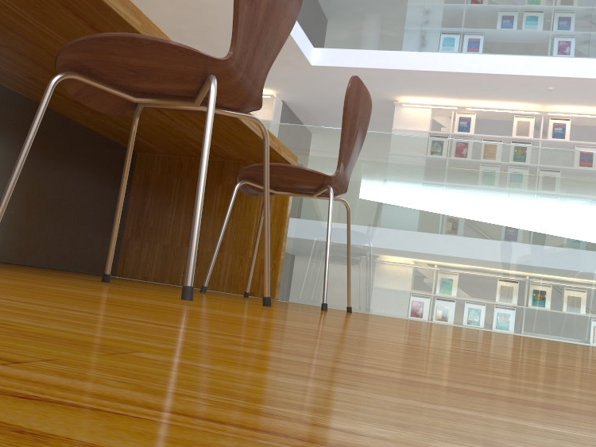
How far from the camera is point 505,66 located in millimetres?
7777

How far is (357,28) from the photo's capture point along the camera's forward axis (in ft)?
27.4

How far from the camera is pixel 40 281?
90cm

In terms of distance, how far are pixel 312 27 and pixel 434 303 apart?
6.25 metres

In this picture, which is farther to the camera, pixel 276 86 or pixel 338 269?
pixel 276 86

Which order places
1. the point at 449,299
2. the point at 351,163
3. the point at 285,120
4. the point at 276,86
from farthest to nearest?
the point at 285,120
the point at 276,86
the point at 449,299
the point at 351,163

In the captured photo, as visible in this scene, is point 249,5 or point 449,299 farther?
point 449,299

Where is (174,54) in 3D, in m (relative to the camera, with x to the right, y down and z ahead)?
(-0.20, -0.27, 1.11)

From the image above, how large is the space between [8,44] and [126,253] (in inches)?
55.4

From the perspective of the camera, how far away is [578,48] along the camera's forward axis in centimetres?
772

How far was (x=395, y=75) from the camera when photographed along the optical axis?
326 inches

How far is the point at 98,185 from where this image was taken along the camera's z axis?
2828 mm

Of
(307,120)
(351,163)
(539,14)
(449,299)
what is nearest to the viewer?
(351,163)

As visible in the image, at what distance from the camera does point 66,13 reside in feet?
4.92

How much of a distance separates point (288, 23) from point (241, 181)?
2.64ft

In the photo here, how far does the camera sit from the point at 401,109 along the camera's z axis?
363 inches

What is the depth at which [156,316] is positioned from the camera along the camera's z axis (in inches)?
19.2

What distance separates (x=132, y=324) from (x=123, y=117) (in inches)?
85.7

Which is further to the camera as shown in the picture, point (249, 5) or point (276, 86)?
point (276, 86)

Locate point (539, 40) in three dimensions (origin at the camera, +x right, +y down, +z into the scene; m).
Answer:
(2.67, -2.03, 7.84)

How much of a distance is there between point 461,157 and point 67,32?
180cm

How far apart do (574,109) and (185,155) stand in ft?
22.8

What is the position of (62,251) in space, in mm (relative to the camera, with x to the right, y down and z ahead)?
(-887, 105, 2632)
